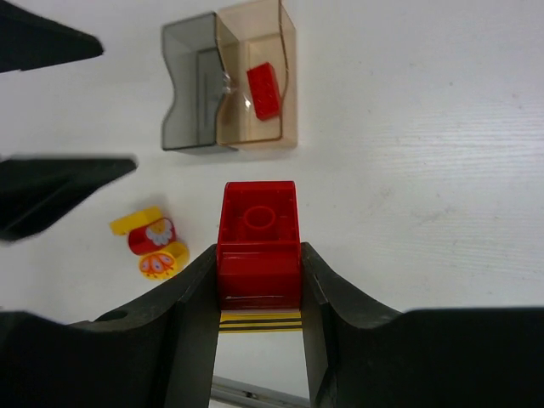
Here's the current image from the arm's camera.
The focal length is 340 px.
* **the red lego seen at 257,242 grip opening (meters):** 0.031
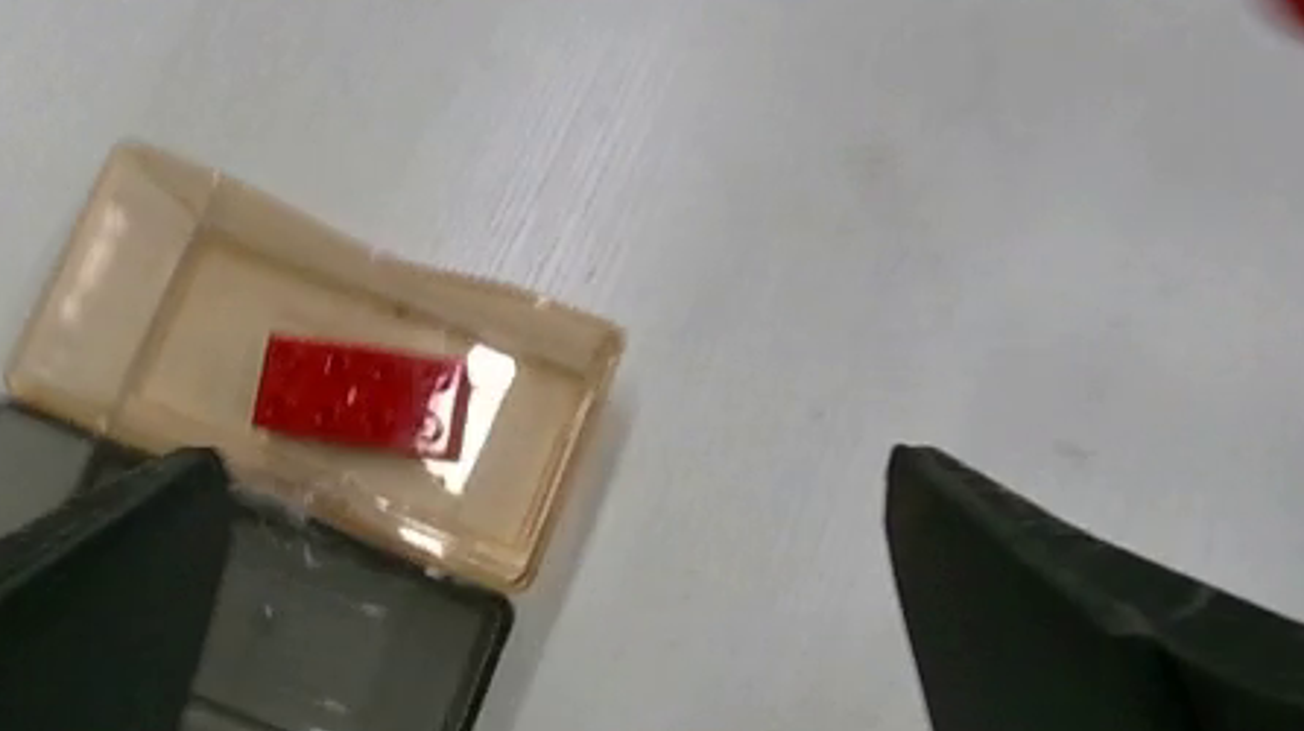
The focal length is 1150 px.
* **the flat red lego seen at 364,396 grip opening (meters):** 0.032
